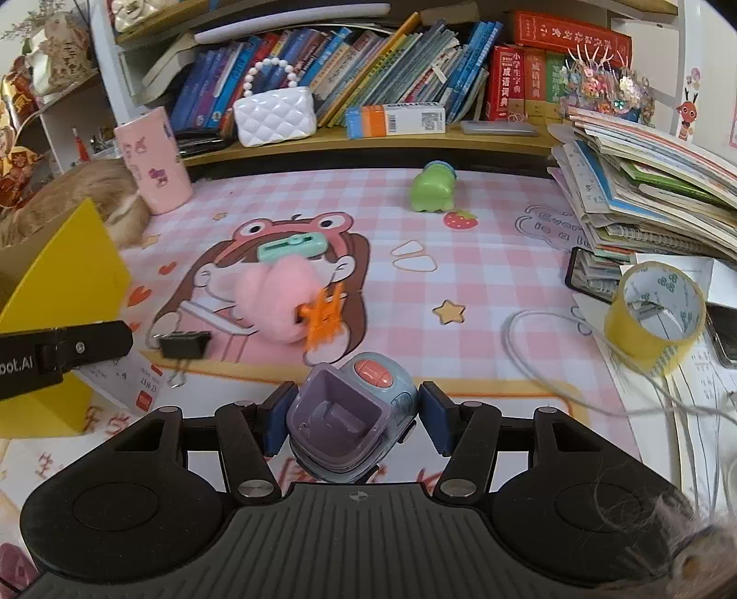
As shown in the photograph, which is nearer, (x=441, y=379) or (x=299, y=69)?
(x=441, y=379)

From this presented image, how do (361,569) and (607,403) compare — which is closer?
(361,569)

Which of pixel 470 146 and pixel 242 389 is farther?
pixel 470 146

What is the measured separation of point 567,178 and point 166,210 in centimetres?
56.6

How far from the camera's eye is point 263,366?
0.800 feet

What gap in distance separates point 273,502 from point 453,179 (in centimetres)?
37.0

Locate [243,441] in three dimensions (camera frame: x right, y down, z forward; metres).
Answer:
(-0.026, 0.032, 0.073)

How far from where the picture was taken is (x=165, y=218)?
1.487 ft

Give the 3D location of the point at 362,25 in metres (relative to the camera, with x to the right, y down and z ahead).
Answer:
(0.009, -0.419, 0.388)

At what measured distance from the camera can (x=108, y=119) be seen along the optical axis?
2.384 feet

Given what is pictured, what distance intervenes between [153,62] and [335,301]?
25.90 inches

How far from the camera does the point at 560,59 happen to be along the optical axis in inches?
15.16

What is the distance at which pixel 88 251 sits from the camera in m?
0.26

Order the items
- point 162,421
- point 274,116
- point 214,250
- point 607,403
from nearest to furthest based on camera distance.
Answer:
1. point 162,421
2. point 607,403
3. point 214,250
4. point 274,116

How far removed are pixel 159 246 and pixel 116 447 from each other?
0.41m

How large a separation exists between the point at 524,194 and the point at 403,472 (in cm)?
36.4

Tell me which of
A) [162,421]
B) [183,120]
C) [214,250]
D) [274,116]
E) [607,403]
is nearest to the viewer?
[162,421]

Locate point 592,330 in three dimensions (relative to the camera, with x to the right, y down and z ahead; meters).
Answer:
(0.188, 0.020, 0.227)

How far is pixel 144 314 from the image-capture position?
302 millimetres

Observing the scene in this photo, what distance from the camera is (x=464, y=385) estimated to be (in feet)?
0.70

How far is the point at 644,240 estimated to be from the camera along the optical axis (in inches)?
9.68

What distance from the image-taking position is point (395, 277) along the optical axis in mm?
296

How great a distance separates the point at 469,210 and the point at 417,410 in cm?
29.9
